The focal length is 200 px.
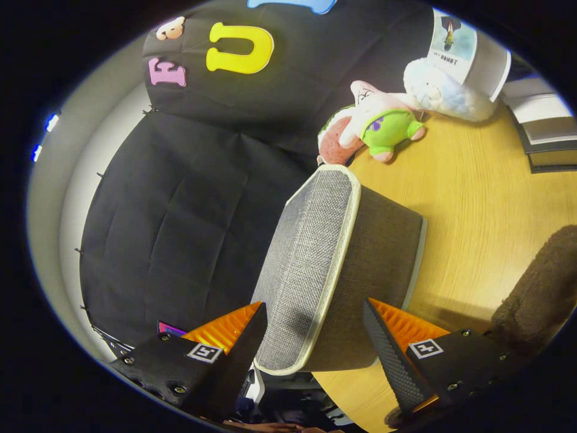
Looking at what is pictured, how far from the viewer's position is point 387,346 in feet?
0.23

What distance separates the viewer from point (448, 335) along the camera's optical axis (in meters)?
0.05

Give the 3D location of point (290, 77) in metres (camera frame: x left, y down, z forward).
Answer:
(0.018, -0.555, 0.525)

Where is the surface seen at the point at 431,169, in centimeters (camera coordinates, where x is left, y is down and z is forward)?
(-22.3, -9.1, 24.5)

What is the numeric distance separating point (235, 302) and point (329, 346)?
892 millimetres

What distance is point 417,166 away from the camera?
11.12 inches

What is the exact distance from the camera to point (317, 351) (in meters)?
0.14

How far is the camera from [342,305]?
160 mm

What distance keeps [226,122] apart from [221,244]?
74.7 centimetres

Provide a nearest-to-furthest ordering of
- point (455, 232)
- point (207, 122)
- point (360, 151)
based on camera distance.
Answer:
point (455, 232)
point (360, 151)
point (207, 122)

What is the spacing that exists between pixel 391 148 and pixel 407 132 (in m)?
0.06

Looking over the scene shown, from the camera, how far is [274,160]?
1.06 metres

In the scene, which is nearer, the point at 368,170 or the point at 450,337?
the point at 450,337

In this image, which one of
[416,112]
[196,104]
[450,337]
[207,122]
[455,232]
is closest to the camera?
[450,337]

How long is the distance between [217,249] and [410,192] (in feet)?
2.91

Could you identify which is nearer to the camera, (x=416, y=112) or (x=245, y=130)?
(x=416, y=112)

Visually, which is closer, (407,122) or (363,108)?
(407,122)

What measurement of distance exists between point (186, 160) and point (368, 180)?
967 millimetres

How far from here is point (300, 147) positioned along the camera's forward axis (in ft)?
3.14

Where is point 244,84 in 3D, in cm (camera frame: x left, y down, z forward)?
(20.7, -61.6, 61.8)

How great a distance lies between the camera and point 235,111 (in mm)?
824

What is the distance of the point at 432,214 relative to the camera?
0.720 ft

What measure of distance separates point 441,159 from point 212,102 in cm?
101.7
